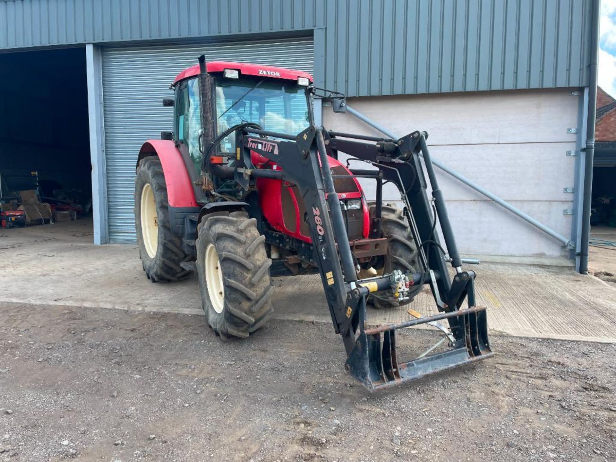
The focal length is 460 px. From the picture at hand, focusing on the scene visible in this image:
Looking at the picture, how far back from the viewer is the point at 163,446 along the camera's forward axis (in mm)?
2670

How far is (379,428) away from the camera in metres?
2.82

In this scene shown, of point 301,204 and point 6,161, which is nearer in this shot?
point 301,204

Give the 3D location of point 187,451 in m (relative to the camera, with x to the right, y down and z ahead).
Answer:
(-0.68, 1.25, 2.62)

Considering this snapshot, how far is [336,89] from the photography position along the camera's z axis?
8.41m

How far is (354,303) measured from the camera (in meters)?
3.16

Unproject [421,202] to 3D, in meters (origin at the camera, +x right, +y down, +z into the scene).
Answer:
(1.00, -0.25, 4.07)

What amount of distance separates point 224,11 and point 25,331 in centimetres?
678

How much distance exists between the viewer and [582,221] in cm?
764

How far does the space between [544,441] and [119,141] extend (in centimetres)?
953

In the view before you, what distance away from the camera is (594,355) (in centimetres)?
396

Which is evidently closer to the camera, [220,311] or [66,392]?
[66,392]

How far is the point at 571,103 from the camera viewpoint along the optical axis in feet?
25.4

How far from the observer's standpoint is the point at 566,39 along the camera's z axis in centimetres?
752

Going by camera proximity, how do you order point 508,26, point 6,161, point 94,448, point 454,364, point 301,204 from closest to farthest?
point 94,448
point 454,364
point 301,204
point 508,26
point 6,161

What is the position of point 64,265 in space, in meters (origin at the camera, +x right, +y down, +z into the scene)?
(-4.04, 0.57, 7.67)

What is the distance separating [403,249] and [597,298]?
3018 mm

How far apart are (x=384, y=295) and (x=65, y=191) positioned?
17101mm

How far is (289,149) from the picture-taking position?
152 inches

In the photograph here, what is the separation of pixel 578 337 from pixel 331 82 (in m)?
5.90

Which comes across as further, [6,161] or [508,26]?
[6,161]

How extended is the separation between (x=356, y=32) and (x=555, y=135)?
12.7ft

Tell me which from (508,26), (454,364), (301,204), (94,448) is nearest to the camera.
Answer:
(94,448)
